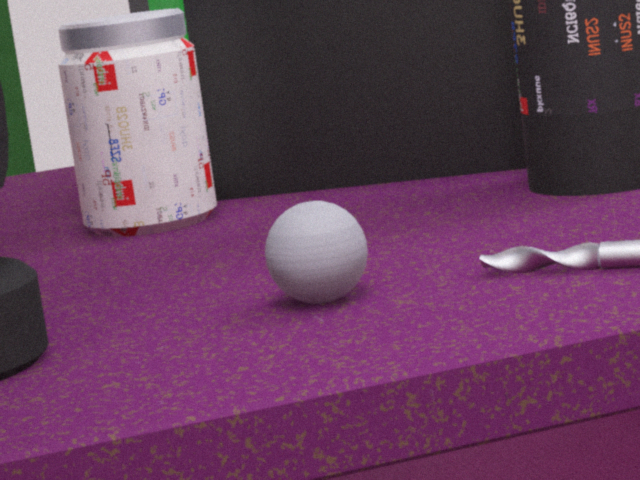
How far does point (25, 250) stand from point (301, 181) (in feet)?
0.536

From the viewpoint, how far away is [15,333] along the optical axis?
0.555 m

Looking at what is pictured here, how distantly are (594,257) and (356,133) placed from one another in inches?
11.45

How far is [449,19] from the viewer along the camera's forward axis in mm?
850

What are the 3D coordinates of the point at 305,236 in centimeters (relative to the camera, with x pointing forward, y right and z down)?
(58.8, -0.5, -0.1)

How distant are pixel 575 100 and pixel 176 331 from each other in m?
0.258

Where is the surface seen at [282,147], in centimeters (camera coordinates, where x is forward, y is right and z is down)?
(87.8, -2.1, -5.2)

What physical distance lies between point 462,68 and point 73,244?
23.2 centimetres

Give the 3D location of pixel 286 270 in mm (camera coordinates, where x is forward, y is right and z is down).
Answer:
(591, -13, 12)

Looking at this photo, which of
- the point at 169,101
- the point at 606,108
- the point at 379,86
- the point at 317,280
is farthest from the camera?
the point at 379,86

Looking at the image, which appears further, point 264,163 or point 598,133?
point 264,163

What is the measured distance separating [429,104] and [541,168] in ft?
0.358

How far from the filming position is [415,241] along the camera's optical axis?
0.703 meters

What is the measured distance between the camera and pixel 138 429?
1.568 ft

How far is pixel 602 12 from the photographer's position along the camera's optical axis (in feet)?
2.424

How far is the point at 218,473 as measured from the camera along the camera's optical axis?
1.594 feet

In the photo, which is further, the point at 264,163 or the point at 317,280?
the point at 264,163

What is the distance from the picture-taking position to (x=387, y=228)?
0.742 meters

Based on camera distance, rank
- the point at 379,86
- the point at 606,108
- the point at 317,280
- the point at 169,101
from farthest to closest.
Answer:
the point at 379,86 > the point at 169,101 > the point at 606,108 > the point at 317,280

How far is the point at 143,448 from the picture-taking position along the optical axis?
1.568ft

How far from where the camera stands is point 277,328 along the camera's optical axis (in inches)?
22.74

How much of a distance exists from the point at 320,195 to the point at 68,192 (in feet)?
0.705

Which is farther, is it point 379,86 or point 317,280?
point 379,86
